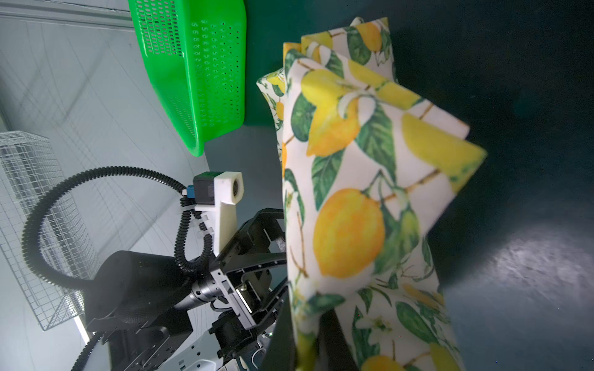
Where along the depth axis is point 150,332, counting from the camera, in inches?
9.7 in.
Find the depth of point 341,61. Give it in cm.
8.3 cm.
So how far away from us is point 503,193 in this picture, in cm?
13.5 cm.
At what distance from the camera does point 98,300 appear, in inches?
7.7 in.
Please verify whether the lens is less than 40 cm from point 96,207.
No.
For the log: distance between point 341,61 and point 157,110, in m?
0.755 m.
